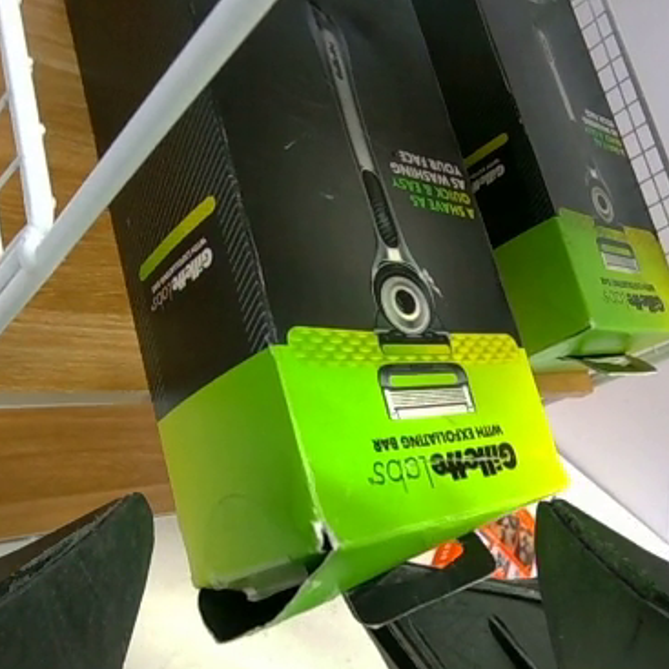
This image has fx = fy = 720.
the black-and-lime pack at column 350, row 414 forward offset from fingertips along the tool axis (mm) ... 21
